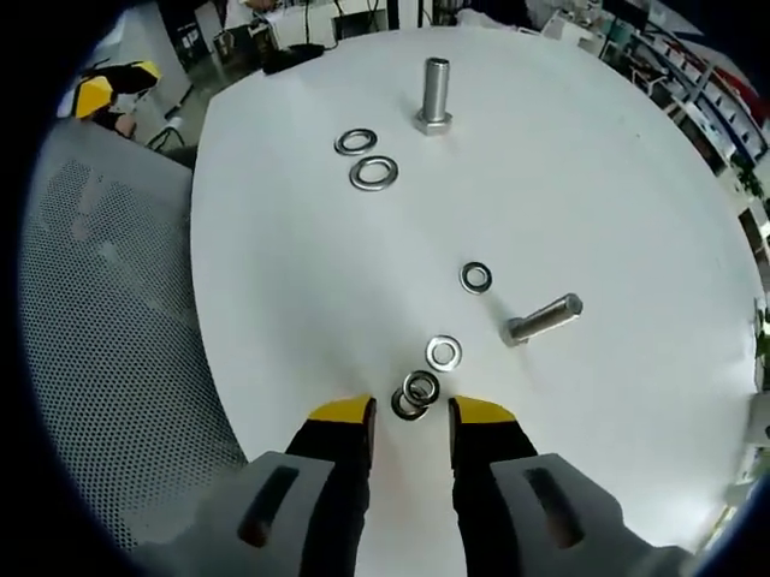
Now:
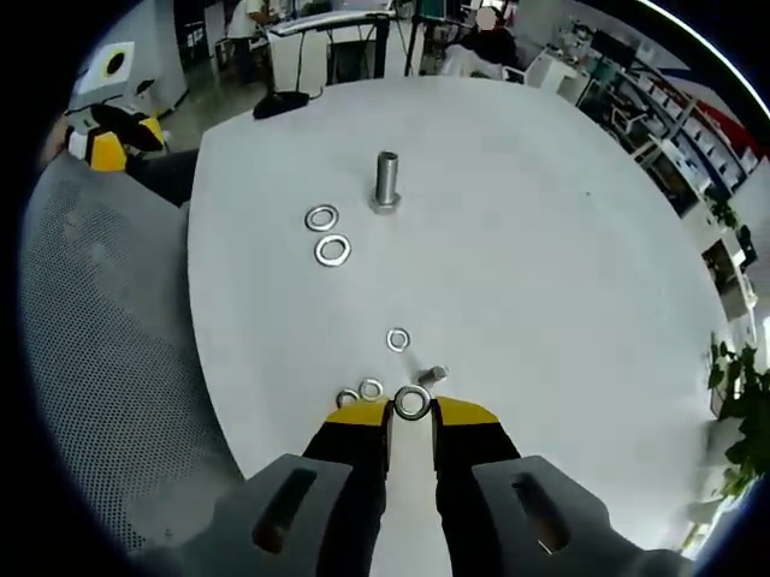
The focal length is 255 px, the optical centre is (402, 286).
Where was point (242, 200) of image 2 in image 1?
[256, 141]
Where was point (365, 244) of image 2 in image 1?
[414, 165]
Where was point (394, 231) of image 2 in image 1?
[449, 150]
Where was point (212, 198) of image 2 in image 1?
[221, 148]
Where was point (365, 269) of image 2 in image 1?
[419, 192]
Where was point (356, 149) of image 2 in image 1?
[388, 80]
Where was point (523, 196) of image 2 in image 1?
[580, 129]
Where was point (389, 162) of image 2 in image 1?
[439, 66]
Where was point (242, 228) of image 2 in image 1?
[256, 167]
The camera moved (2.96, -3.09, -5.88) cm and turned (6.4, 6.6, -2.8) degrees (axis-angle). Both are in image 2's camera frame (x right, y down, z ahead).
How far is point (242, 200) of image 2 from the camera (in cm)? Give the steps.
In image 1: (256, 141)
Lens distortion: too large to triangulate
Depth ≈ 26.1 cm
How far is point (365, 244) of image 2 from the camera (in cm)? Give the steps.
In image 1: (414, 165)
Lens distortion: too large to triangulate
Depth ≈ 24.7 cm
